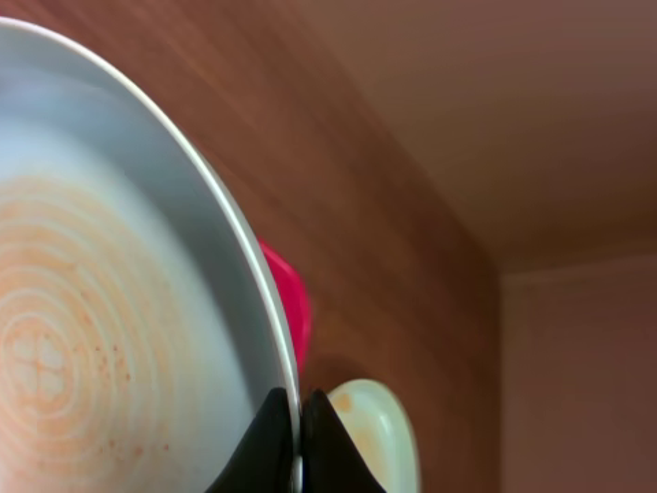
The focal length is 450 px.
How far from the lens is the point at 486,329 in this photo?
729 millimetres

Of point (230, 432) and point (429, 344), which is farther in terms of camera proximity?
point (429, 344)

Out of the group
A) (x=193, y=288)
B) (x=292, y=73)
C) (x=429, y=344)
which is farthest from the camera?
(x=429, y=344)

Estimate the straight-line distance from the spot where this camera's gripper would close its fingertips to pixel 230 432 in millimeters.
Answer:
31

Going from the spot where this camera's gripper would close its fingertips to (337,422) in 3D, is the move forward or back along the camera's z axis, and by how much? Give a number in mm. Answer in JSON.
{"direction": "back", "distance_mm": 19}

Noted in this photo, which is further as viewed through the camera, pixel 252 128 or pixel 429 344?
pixel 429 344

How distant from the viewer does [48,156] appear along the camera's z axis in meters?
0.112

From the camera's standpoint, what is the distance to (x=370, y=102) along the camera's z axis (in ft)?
1.855

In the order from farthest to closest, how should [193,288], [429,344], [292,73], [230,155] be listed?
1. [429,344]
2. [292,73]
3. [230,155]
4. [193,288]

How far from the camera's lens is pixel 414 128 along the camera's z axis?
58.8 cm

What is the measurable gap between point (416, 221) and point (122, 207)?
526 millimetres

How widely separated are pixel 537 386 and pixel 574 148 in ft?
1.191

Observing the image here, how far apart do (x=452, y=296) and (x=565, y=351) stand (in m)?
0.217

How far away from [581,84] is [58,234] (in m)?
0.541

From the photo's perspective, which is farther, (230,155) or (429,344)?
(429,344)

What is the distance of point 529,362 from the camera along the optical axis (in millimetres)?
729

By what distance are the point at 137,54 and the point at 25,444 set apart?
27.1cm

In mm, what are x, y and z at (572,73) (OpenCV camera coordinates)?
(258, -184, 488)

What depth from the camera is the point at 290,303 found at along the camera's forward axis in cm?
36.6

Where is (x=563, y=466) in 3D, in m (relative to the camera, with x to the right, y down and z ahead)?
(0.326, 0.306, 0.641)

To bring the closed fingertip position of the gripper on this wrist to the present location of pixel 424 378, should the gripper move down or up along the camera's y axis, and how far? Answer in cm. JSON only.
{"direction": "down", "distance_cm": 12.4}

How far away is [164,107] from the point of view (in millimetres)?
318

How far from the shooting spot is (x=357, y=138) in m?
0.529

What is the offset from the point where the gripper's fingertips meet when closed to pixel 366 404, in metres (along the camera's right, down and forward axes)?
(0.040, 0.104, 0.299)

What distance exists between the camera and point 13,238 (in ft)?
0.395

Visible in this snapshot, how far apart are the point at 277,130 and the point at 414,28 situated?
7.56 inches

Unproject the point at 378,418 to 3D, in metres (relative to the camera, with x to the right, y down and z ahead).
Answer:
(0.044, 0.153, 0.399)
